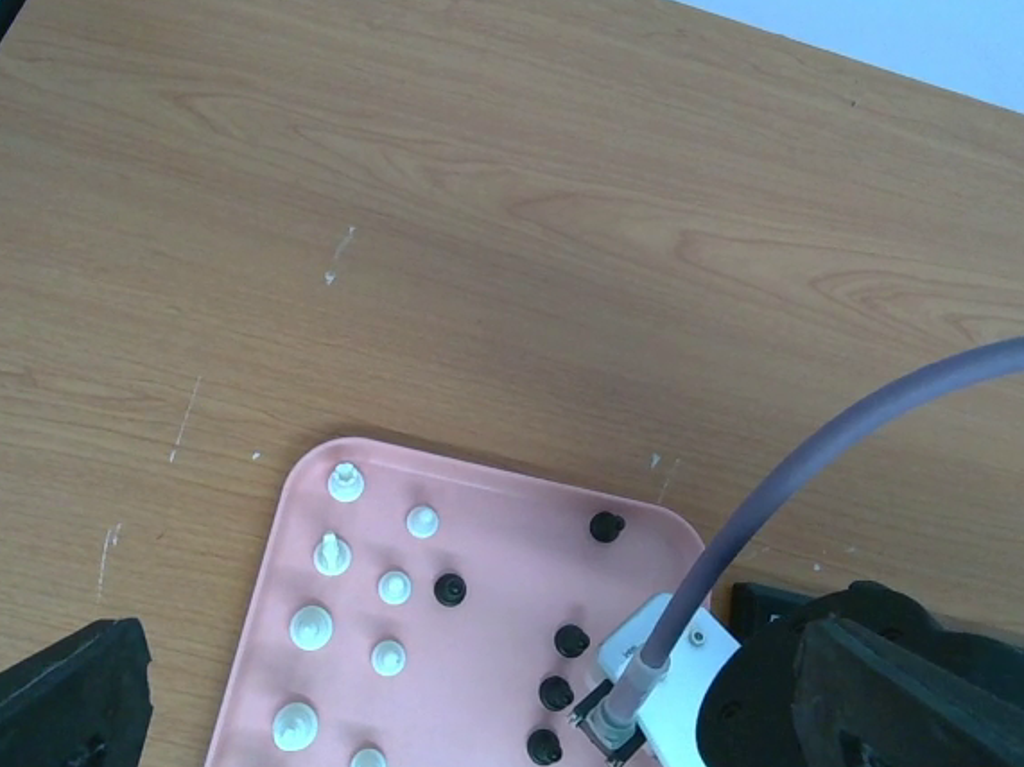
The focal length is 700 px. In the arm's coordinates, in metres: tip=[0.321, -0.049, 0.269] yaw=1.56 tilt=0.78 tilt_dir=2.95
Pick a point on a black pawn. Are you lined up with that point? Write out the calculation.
Black pawn: at (608, 524)
Spot straight below the gripper: (380, 656)
Offset right in the picture ≈ 0.114 m
Offset up in the picture ≈ 0.064 m
Picture right, in the arm's axes = (cos(yaw), sin(yaw)) = (cos(1.56), sin(1.56)) = (0.011, 1.000)
Picture up, in the arm's axes = (-sin(yaw), cos(yaw)) = (-1.000, 0.011)
Move = offset right × picture right + offset up × picture up = 0.114 × (0.011, 1.000) + 0.064 × (-1.000, 0.011) = (-0.063, 0.115) m
Goal = tip + move = (0.321, -0.049) + (-0.063, 0.115) = (0.258, 0.066) m
Length of the move = √((-0.063)² + 0.115²) = 0.131 m
Lined up (within 0.02 m)? 0.131 ≥ 0.02, so no
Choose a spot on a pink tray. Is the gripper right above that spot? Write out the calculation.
Pink tray: at (449, 721)
Spot straight below the gripper: (380, 656)
Offset right in the picture ≈ 0.033 m
Offset up in the picture ≈ -0.029 m
Picture right, in the arm's axes = (cos(yaw), sin(yaw)) = (cos(1.56), sin(1.56)) = (0.011, 1.000)
Picture up, in the arm's axes = (-sin(yaw), cos(yaw)) = (-1.000, 0.011)
Move = offset right × picture right + offset up × picture up = 0.033 × (0.011, 1.000) + (-0.029) × (-1.000, 0.011) = (0.029, 0.033) m
Goal = tip + move = (0.321, -0.049) + (0.029, 0.033) = (0.350, -0.016) m
Length of the move = √(0.029² + 0.033²) = 0.044 m
Lined up (within 0.02 m)? 0.044 ≥ 0.02, so no
